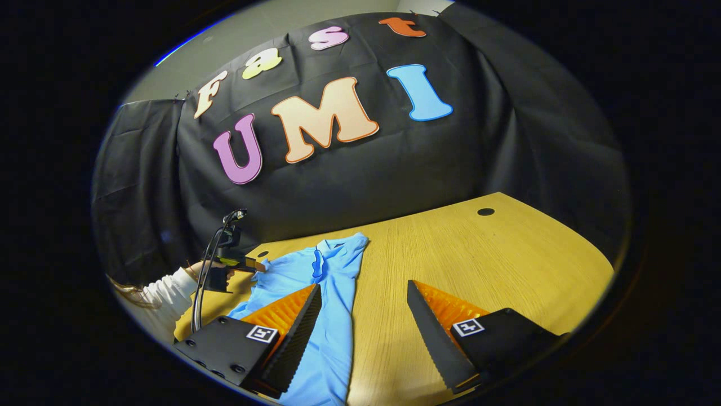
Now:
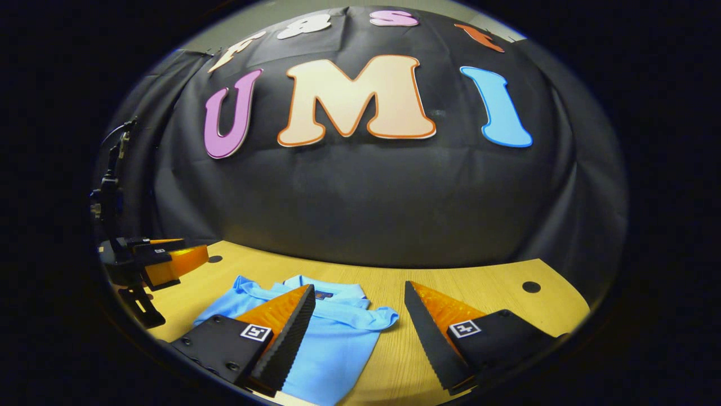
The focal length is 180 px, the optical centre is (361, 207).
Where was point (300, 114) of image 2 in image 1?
[294, 140]
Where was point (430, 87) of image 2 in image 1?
[367, 96]
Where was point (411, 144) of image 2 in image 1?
[367, 139]
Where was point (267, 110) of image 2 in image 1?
[269, 141]
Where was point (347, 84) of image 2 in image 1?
[315, 113]
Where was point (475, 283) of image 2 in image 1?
[439, 215]
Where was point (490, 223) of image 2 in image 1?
[439, 174]
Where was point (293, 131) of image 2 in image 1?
[294, 152]
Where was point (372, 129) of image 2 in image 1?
[341, 138]
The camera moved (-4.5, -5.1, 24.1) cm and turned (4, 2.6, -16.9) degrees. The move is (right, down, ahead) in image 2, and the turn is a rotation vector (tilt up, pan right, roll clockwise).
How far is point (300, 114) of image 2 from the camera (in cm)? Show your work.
Same point in image 1: (294, 140)
Lens distortion: too large to triangulate
Depth by eye ≈ 35.6 cm
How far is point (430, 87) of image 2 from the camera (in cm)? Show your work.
Same point in image 1: (367, 96)
Lens distortion: too large to triangulate
Depth by eye ≈ 31.0 cm
